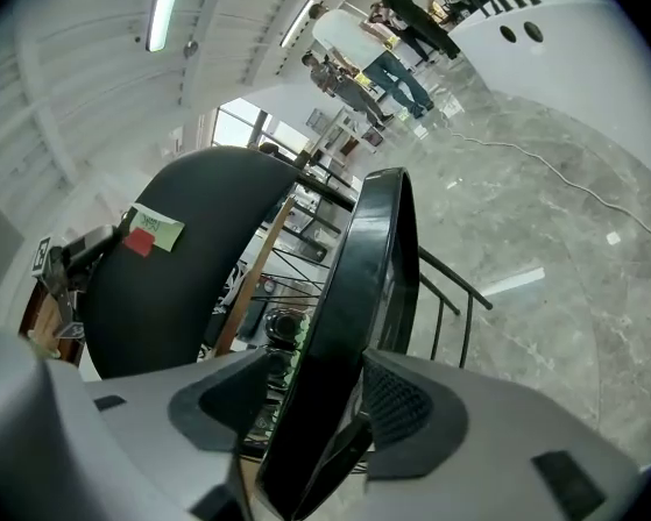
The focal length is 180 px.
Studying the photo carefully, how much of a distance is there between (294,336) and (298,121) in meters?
6.371

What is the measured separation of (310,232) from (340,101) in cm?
482.7

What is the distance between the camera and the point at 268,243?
51.5 centimetres

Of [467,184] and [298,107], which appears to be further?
[298,107]

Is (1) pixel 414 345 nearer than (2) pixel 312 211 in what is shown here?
Yes

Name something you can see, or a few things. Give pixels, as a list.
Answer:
- rounded backrest (189, 269)

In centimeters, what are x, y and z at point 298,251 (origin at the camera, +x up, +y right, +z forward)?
(10.8, -32.5, 212.2)

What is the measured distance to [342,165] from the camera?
11.473ft

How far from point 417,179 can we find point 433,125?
78.3cm

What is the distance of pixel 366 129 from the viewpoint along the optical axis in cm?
227.2

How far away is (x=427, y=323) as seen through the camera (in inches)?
28.52

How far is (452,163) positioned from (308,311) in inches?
66.46

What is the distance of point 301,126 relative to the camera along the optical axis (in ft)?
16.563

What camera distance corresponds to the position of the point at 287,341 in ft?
4.230

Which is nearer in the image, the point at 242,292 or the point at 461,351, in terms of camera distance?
the point at 242,292

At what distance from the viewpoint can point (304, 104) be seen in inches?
173.37

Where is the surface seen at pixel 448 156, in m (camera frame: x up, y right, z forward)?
(0.751, 0.900, 1.041)

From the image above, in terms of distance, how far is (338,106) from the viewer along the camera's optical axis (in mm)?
4270
